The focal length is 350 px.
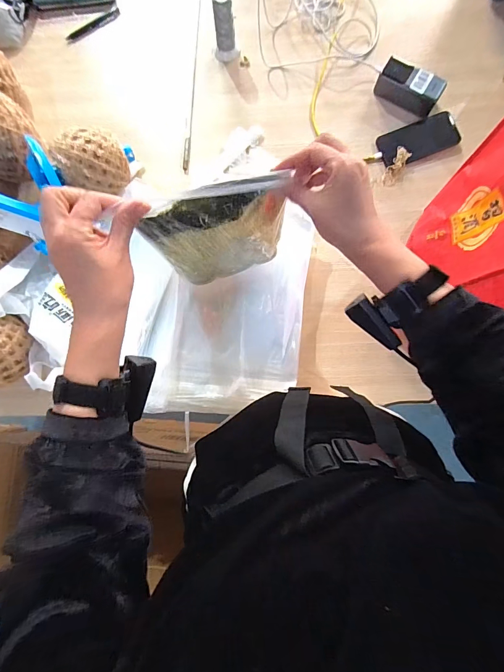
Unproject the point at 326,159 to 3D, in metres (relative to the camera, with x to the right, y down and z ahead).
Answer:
(0.074, -0.176, 0.344)

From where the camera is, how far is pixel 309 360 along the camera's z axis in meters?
0.717

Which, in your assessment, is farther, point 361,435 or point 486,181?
point 486,181

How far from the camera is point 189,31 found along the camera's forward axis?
0.776 meters

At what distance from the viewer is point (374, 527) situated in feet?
0.940

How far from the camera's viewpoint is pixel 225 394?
0.602m

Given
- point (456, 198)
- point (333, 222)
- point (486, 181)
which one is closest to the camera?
point (333, 222)

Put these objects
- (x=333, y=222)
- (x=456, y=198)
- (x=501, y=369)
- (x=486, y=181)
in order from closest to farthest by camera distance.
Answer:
(x=501, y=369) → (x=333, y=222) → (x=486, y=181) → (x=456, y=198)

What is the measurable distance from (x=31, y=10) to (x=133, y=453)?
1.022 m

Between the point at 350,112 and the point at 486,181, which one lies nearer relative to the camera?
the point at 486,181

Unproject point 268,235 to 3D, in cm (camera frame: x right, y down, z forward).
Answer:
(2.3, -13.9, 47.6)

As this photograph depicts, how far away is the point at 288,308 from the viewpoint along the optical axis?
0.641 m

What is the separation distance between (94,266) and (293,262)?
0.402 meters

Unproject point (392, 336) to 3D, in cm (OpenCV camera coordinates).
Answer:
(16.0, 0.1, 39.4)

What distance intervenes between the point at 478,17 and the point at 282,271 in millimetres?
757

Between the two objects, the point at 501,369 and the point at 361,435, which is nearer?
the point at 501,369

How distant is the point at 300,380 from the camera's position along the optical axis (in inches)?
28.68

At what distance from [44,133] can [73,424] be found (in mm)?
749

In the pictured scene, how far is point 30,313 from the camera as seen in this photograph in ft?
2.246

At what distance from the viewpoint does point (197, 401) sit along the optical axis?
2.054 ft

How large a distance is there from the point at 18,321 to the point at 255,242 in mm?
511

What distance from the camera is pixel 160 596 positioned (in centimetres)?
25.4

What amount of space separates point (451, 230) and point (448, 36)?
542 millimetres
